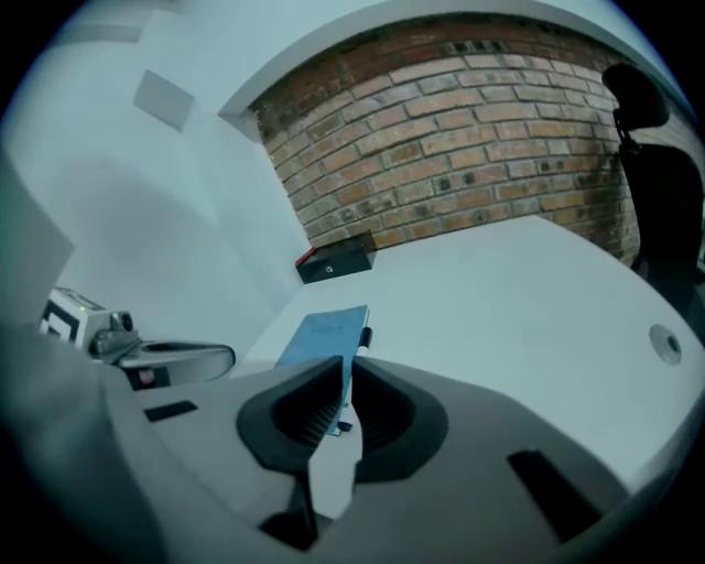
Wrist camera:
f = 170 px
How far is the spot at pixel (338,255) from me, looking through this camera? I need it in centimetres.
roughly 46.8 centimetres
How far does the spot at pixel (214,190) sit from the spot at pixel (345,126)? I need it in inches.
roughly 16.5 inches
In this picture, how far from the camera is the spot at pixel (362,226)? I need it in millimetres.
roughly 553 millimetres
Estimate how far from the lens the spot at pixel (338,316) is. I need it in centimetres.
roughly 31.1 centimetres
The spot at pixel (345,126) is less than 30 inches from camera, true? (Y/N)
Y
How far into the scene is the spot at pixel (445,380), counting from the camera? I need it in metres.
roughly 0.066 metres
